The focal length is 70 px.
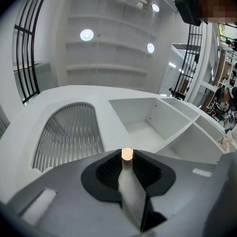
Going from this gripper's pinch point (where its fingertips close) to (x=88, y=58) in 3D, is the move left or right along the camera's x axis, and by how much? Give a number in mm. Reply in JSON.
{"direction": "left", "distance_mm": 1570}

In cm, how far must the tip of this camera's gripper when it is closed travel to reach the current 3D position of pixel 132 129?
41.6

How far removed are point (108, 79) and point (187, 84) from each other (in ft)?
13.923

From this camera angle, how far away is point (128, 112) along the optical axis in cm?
45.5

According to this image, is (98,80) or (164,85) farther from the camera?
(164,85)

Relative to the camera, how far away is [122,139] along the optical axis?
141 millimetres

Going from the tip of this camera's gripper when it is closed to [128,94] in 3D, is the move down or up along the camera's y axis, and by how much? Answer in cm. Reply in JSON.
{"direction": "up", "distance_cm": 47.0}

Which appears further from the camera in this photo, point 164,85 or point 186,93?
point 164,85

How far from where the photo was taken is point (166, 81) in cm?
394.1

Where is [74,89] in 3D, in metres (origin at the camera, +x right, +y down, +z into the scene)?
(-0.882, -0.579, 1.231)

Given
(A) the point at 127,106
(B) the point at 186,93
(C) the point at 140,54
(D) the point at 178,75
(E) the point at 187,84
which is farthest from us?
(D) the point at 178,75

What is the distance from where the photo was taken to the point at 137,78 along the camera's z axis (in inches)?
157.53

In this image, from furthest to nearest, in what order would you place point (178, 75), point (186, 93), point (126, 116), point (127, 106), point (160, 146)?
point (178, 75)
point (186, 93)
point (126, 116)
point (127, 106)
point (160, 146)

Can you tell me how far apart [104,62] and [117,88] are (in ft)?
9.591

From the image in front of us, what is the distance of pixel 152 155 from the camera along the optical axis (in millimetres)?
83

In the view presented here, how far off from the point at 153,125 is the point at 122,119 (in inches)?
11.11

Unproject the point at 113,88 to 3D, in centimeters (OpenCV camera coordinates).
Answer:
(-10.9, -63.7, 139.8)

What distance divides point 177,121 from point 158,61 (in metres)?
4.969

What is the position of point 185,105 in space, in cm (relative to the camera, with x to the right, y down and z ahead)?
(59.7, -11.9, 45.9)

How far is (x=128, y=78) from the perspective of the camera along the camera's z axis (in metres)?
3.876

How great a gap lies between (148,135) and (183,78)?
4425mm

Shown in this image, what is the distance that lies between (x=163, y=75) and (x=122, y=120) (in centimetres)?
493.5

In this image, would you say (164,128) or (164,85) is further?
(164,85)

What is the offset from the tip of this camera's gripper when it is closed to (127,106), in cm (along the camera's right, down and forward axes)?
(3.3, -12.8, 31.2)

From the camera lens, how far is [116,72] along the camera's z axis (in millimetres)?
3531

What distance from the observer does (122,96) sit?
3.388ft

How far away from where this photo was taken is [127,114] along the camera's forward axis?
46.3cm
